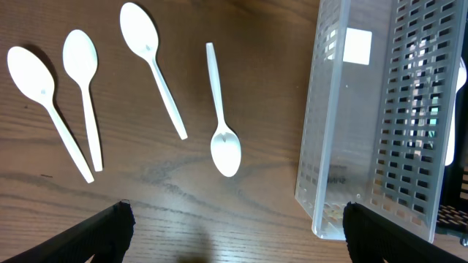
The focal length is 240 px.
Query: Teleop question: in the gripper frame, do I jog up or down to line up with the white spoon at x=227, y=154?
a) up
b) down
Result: b)
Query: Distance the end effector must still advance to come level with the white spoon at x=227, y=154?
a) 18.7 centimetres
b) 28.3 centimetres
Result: a)
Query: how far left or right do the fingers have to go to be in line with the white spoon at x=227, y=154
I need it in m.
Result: Left: 0.011 metres.
